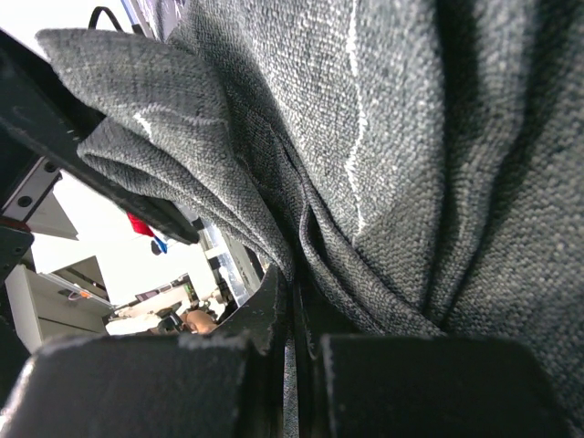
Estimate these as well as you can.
Find: distance between gripper tips and the cloth at pixel (390, 145). Tell me briefly.
Distance from the claw tips to the cloth at pixel (390, 145) is estimated at 9.7 cm.

